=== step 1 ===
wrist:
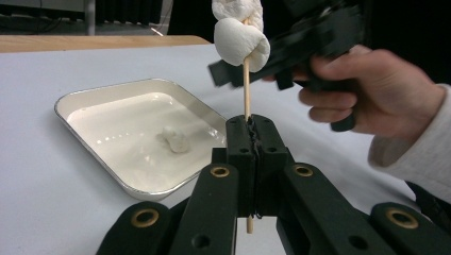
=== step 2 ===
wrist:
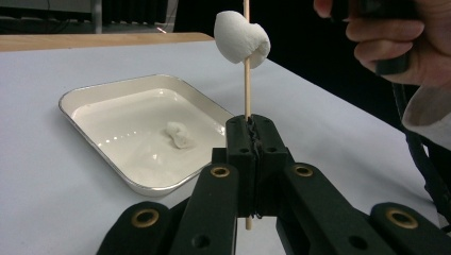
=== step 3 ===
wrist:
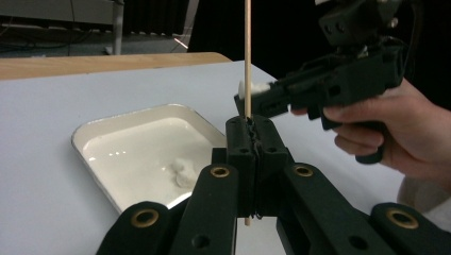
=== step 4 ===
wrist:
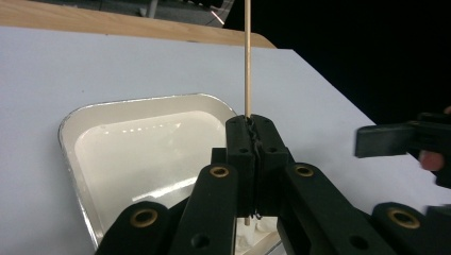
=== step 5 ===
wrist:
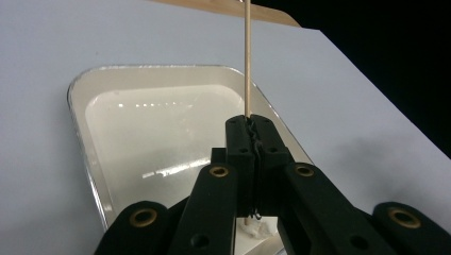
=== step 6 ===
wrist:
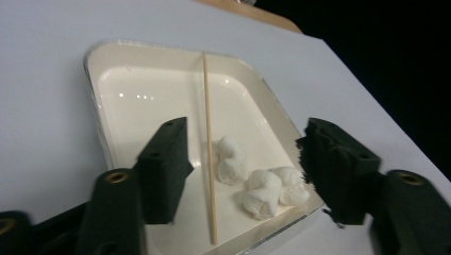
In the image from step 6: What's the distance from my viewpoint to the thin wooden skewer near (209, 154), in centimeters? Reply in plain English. 16.0 centimetres from the camera.
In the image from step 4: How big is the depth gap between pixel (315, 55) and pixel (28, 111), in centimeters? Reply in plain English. by 75.5 centimetres
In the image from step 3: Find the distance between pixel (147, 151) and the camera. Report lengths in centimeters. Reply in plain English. It's about 25.5 centimetres away.
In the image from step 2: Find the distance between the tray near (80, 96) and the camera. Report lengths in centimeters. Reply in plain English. It's roughly 23.5 centimetres from the lens.
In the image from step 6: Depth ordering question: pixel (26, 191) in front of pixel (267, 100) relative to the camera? Yes.
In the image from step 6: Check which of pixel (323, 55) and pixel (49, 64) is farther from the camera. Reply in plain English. It's pixel (323, 55).
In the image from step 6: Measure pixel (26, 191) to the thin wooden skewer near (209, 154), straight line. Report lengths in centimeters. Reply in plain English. Straight line: 9.7 centimetres.
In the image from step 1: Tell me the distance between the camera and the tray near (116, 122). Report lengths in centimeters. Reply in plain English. Approximately 24.6 centimetres.
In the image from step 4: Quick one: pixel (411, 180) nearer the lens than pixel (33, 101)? No.
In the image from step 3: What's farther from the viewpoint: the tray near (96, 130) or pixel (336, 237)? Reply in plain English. The tray near (96, 130) is the more distant one.
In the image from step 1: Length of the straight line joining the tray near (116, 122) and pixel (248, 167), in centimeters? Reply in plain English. Best guess: 21.0 centimetres.
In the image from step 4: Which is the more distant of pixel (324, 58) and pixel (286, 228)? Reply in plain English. Pixel (324, 58) is further away.
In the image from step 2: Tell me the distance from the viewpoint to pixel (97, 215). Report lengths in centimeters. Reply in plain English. 16.1 centimetres from the camera.
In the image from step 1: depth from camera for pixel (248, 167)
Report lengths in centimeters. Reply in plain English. Depth: 7.9 centimetres.
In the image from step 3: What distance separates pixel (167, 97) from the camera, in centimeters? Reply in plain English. About 35.7 centimetres.
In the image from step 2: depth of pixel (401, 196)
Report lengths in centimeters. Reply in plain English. Maybe 29.2 centimetres.
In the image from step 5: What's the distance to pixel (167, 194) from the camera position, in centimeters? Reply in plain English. I'd estimate 13.9 centimetres.
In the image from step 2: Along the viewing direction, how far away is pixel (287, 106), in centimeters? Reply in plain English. Maybe 39.5 centimetres.
